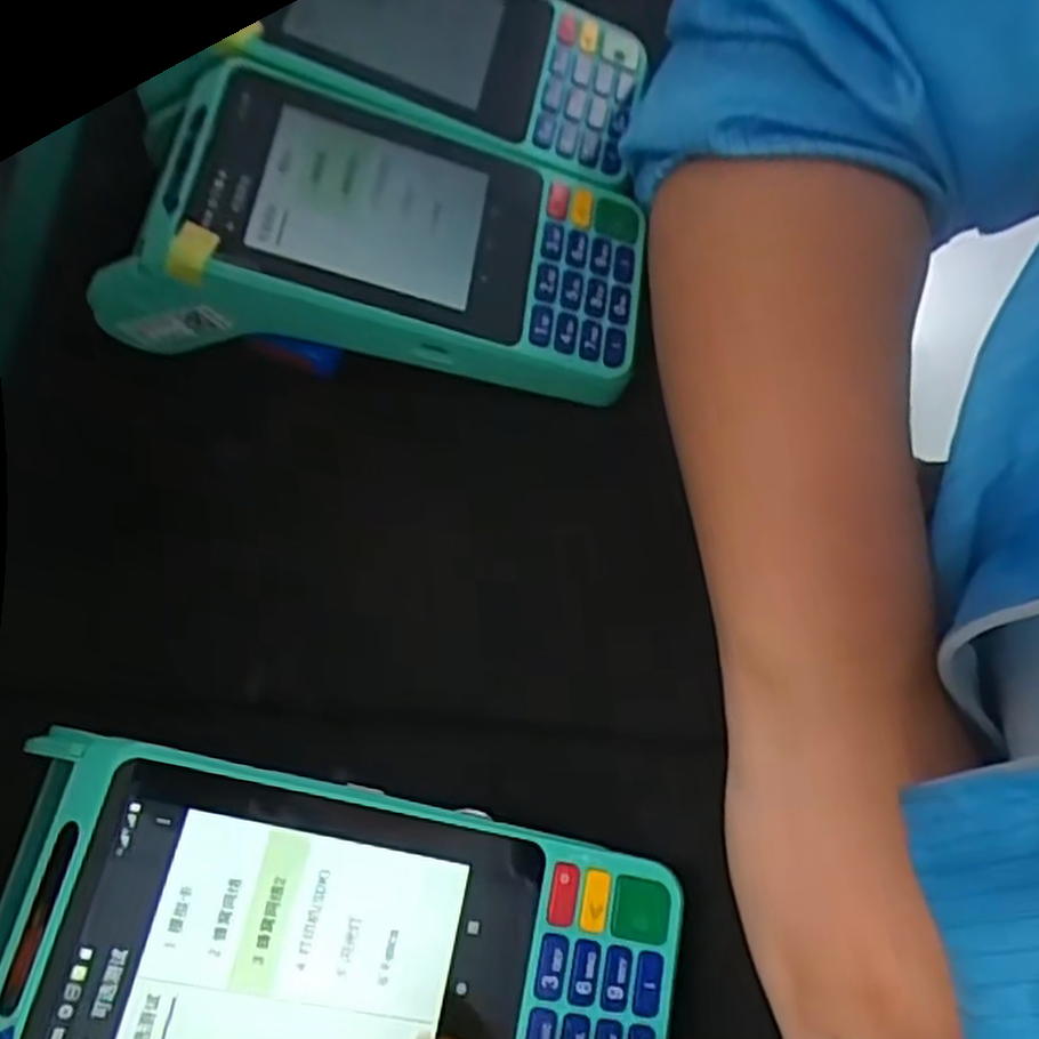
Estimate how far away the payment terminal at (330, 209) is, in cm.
26.8
